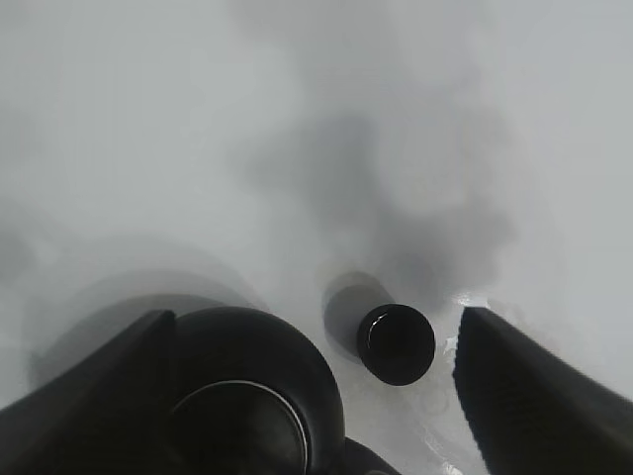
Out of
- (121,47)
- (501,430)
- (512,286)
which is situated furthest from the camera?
(512,286)

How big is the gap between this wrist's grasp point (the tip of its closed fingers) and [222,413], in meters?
0.141

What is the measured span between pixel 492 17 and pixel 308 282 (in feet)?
0.890

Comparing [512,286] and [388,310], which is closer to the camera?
[388,310]

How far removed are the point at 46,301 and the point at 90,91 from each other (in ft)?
0.458

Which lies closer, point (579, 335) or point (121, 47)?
point (121, 47)

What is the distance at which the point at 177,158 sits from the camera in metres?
0.339

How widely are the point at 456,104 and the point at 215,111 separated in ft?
0.632

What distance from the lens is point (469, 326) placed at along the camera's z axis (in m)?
0.111

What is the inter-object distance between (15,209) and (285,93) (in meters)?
0.195

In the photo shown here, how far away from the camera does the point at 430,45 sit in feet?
1.301

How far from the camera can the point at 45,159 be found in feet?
1.044

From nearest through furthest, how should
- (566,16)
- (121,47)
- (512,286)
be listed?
(121,47)
(512,286)
(566,16)

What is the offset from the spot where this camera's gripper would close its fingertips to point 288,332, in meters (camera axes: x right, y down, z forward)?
(-0.015, 0.036, 0.161)

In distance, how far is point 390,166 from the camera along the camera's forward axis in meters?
0.377

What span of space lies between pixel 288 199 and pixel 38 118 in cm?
17.2

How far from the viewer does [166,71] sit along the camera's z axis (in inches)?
13.50

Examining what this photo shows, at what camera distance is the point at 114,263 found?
322 millimetres

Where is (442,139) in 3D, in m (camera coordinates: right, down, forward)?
(0.103, -0.062, 0.391)

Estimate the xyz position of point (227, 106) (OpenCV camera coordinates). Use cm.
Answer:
(-6.2, -7.9, 35.1)

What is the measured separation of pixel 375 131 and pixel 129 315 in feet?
0.723

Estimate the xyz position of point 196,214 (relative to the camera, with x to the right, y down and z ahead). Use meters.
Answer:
(-0.082, -0.001, 0.338)

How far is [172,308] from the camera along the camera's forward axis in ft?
1.076

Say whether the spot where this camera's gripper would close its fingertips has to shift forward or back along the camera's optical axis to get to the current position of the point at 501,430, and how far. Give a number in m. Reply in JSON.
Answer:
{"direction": "back", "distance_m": 0.024}

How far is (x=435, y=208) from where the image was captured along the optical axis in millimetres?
383

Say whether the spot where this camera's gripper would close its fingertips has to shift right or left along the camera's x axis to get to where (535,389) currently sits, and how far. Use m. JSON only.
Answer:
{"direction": "right", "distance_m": 0.038}

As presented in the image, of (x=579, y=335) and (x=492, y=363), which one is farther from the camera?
(x=579, y=335)
